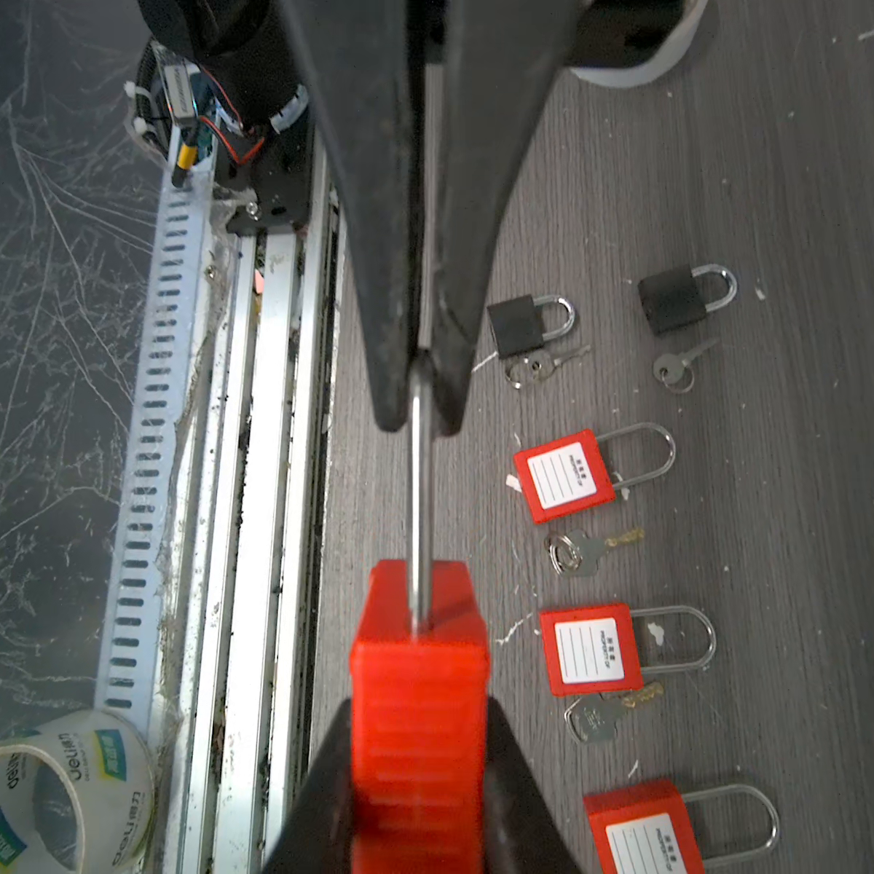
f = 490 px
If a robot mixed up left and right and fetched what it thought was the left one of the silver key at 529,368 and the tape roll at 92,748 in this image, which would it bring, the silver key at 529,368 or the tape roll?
the silver key
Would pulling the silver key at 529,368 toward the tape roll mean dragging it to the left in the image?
yes
